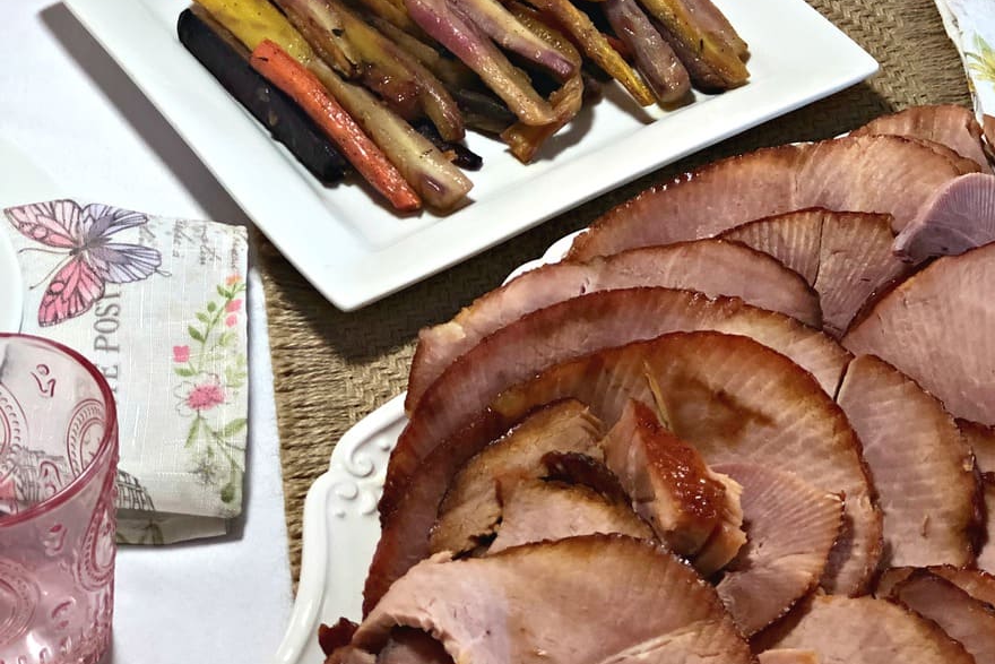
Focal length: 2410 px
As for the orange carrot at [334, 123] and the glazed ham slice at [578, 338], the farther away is the orange carrot.
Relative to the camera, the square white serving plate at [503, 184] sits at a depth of one hundred centimetres.
